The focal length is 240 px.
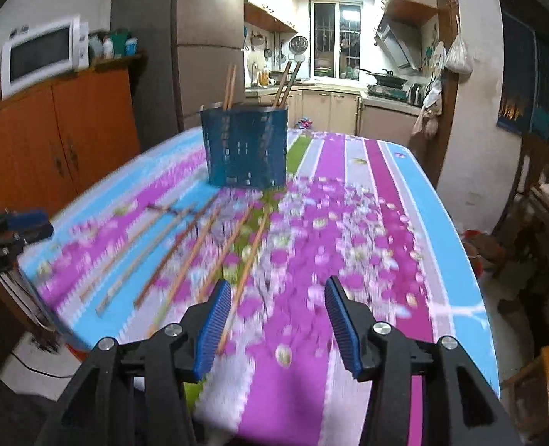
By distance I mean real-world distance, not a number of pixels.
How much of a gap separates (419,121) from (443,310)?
1.530 metres

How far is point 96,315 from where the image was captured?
19.7cm

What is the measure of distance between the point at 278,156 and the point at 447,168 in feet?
4.695

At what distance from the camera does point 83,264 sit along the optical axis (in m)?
0.260

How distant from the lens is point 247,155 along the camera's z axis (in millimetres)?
370

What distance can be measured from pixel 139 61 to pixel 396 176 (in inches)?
48.32

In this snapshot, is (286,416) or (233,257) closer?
(286,416)

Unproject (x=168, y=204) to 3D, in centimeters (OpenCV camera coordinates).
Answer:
(-18.3, -3.3, 38.0)

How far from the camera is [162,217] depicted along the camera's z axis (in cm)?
34.8

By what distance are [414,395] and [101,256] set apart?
40.6 centimetres

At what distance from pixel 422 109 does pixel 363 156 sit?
1160 mm

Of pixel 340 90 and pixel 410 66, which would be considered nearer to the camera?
pixel 410 66

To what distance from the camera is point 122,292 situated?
227 mm

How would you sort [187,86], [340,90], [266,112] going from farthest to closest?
[340,90]
[187,86]
[266,112]

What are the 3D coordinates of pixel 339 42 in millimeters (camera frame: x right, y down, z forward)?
(971, -2752, 2717)

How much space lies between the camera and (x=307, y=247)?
28.9 centimetres

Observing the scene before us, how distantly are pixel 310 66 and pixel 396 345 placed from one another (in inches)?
149.76

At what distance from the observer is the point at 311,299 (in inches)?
8.92

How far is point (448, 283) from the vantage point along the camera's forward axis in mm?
226

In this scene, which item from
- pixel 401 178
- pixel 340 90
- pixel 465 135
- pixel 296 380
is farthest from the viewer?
pixel 340 90

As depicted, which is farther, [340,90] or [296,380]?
[340,90]

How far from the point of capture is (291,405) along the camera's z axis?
14.2 cm

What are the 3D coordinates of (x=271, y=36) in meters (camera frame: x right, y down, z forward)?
(-0.058, -2.702, 2.651)
